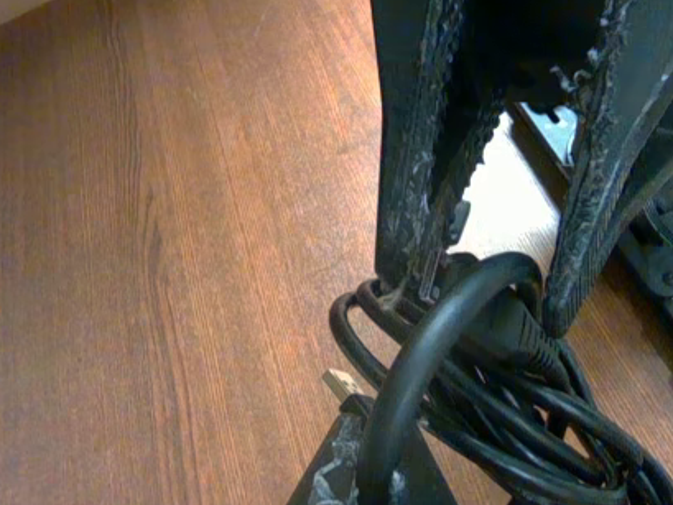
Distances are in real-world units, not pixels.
I'd like to know the distance between pixel (x=657, y=372) and pixel (x=596, y=370).

36 mm

Give me the range from the camera to pixel (x=596, y=370).

328 mm

closer one? pixel (x=657, y=372) / pixel (x=341, y=152)

pixel (x=657, y=372)

Between pixel (x=575, y=275) and pixel (x=241, y=456), which is nearer the lens?

pixel (x=575, y=275)

Of the two, pixel (x=654, y=162) and pixel (x=91, y=415), which one is farther back?

pixel (x=91, y=415)

